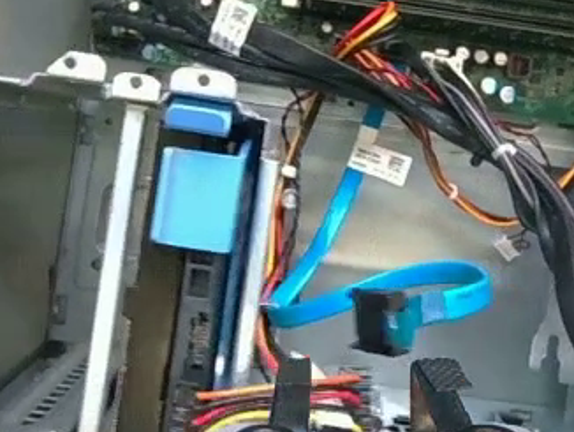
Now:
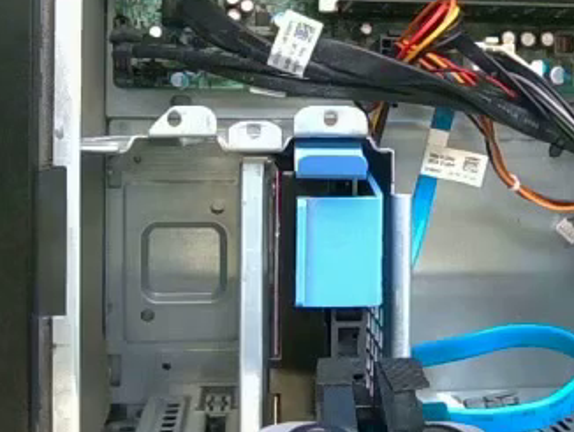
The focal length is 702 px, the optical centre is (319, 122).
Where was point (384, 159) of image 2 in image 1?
[257, 126]
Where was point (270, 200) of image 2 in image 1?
[146, 146]
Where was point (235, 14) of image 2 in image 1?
[207, 0]
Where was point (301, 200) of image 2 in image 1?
[169, 149]
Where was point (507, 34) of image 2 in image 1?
[461, 49]
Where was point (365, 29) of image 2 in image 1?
[326, 27]
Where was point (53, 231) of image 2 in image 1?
out of view
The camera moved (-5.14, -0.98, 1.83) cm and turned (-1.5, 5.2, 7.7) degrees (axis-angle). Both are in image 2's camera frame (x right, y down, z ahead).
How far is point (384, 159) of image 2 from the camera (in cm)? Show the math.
In image 1: (257, 126)
Lens distortion: small
With the camera's turn undone = (257, 126) rotated by (1.5, -5.2, -7.7) degrees = (192, 120)
Shift in x = 192 - 384 = -192 px
Pixels from centre = 192 - 319 = -127 px
Depth = (focal length × move right - pixels from centre × move ahead) / shift = (702 × (-5.14) - (-127) × 1.83) / (-192) = (-3608.28 - (-232.41)) / (-192) = -3375.87 / (-192) = 17.6 cm
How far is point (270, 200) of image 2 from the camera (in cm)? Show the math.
In image 1: (146, 146)
Lens distortion: small
With the camera's turn undone = (146, 146) rotated by (1.5, -5.2, -7.7) degrees = (81, 156)
Shift in x = 81 - 270 = -189 px
Pixels from centre = 81 - 319 = -238 px
Depth = (focal length × move right - pixels from centre × move ahead) / shift = (702 × (-5.14) - (-238) × 1.83) / (-189) = (-3608.28 - (-435.54)) / (-189) = -3172.74 / (-189) = 16.8 cm
